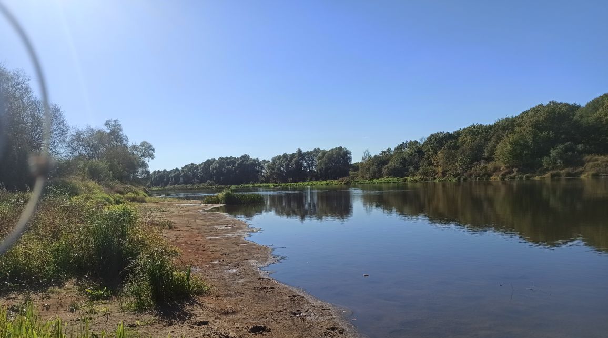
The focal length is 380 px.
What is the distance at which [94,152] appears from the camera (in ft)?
242

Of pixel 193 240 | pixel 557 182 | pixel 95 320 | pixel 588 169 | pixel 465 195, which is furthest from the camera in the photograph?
pixel 588 169

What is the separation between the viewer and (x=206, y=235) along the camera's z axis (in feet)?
65.0

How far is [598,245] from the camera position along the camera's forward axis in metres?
14.1

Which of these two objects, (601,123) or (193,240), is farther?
(601,123)

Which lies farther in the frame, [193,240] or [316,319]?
[193,240]

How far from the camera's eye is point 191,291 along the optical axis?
881 cm

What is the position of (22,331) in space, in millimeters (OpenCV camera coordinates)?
(-3284, 1898, 4480)

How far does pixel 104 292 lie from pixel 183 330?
2.84m

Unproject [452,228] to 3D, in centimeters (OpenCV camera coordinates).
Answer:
(765, 306, 1986)

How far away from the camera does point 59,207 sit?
13242 mm

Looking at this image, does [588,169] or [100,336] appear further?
[588,169]

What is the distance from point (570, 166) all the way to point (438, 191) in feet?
115

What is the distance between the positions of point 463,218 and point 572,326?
54.5 ft

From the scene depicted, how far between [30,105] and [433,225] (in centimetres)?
3489

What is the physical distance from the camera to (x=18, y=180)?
97.9 ft

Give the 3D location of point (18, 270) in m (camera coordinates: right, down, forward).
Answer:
(-6.47, 2.31, 8.72)

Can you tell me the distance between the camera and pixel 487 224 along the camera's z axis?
2056cm

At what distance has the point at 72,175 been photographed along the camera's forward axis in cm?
3953

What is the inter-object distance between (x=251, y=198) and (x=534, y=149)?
196 ft

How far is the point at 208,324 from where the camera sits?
717cm

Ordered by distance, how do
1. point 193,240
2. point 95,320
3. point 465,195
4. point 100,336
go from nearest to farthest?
point 100,336 → point 95,320 → point 193,240 → point 465,195

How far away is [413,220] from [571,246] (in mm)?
10204
